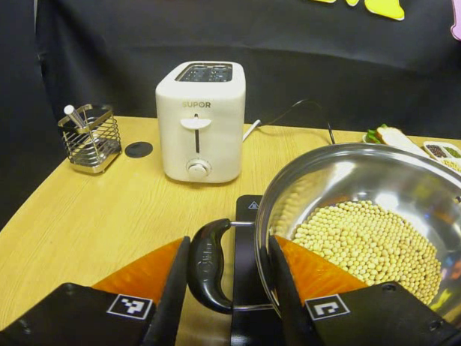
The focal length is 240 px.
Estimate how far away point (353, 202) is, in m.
0.219
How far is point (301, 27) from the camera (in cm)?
55.6
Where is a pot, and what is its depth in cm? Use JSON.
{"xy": [352, 171], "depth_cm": 22.1}
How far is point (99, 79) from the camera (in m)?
0.607
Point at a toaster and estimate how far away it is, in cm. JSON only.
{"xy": [199, 94], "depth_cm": 29.2}
